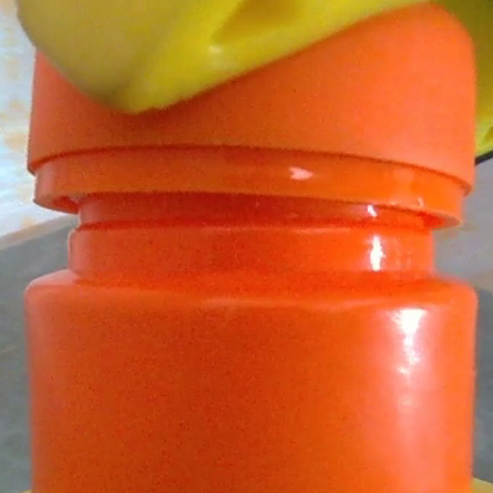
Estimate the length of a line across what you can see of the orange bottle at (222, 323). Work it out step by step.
Real size ≈ 4.7 cm
Edges: (27, 323), (474, 323)
Apparent size = 474 - 27 = 447 px
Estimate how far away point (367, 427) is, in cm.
5.2
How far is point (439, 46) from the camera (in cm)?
5.5
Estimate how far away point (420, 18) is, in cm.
5.3
